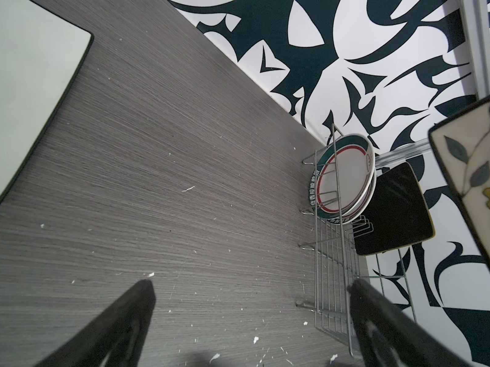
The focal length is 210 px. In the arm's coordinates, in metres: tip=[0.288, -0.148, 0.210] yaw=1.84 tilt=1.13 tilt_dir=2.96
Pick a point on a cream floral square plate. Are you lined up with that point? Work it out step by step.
Cream floral square plate: at (483, 143)
Going straight down, the gripper lands at: (121, 293)
Offset right in the picture: about 0.291 m
Offset up in the picture: about 0.155 m
Picture right, in the arm's axes = (cos(yaw), sin(yaw)) = (cos(1.84), sin(1.84)) = (-0.266, 0.964)
Picture up, in the arm's axes = (-sin(yaw), cos(yaw)) = (-0.964, -0.266)
Move = offset right * picture right + offset up * picture up = 0.291 * (-0.266, 0.964) + 0.155 * (-0.964, -0.266) = (-0.227, 0.239) m
Goal = tip + move = (0.288, -0.148) + (-0.227, 0.239) = (0.061, 0.091) m
Length of the move = sqrt((-0.227)^2 + 0.239^2) = 0.330 m
Lined up (within 0.02 m)? 0.330 >= 0.02, so no
